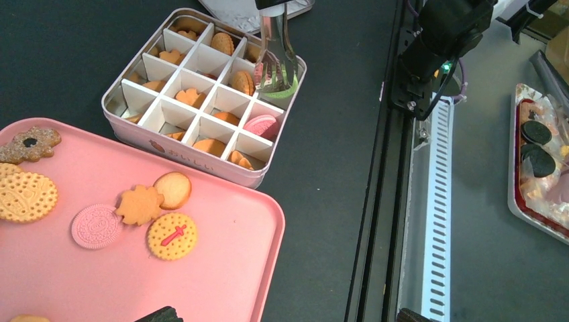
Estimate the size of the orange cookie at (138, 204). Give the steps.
True size ≈ 4.0 cm
Edge pixels: (121, 200), (160, 211)
Size in pixels = √((160 − 121)² + (211 − 200)²) = 41 px
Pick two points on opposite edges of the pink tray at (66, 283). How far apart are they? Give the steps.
True size ≈ 23.6 cm
Edge pixels: (42, 220), (284, 220)
Size in pixels = 284 − 42 = 242 px
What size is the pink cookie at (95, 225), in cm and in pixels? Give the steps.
True size ≈ 4.3 cm
Edge pixels: (86, 207), (105, 246)
Size in pixels = √((105 − 86)² + (246 − 207)²) = 43 px
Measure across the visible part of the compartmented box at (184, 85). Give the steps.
True size ≈ 18.4 cm
Edge pixels: (129, 64), (284, 125)
Size in pixels = √((284 − 129)² + (125 − 64)²) = 167 px
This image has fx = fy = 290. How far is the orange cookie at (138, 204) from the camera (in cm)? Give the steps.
Distance = focal length × true size ÷ size in pixels = 290 × 4.0 ÷ 41 = 28.3 cm
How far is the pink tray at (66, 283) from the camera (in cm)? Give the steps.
Distance = focal length × true size ÷ size in pixels = 290 × 23.6 ÷ 242 = 28.3 cm
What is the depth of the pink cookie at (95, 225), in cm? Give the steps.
Distance = focal length × true size ÷ size in pixels = 290 × 4.3 ÷ 43 = 29.0 cm
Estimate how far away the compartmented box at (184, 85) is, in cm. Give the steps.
Distance = focal length × true size ÷ size in pixels = 290 × 18.4 ÷ 167 = 32.0 cm
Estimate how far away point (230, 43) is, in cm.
37.0
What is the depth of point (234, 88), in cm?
35.3
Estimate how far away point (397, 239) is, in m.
0.367
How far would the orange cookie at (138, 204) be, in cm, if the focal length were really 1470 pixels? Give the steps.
Distance = focal length × true size ÷ size in pixels = 1470 × 4.0 ÷ 41 = 143.4 cm
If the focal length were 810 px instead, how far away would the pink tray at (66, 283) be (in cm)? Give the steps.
Distance = focal length × true size ÷ size in pixels = 810 × 23.6 ÷ 242 = 79.0 cm
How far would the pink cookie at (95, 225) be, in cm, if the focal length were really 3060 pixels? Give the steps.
Distance = focal length × true size ÷ size in pixels = 3060 × 4.3 ÷ 43 = 306.0 cm
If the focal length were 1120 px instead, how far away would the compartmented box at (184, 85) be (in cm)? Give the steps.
Distance = focal length × true size ÷ size in pixels = 1120 × 18.4 ÷ 167 = 123.4 cm
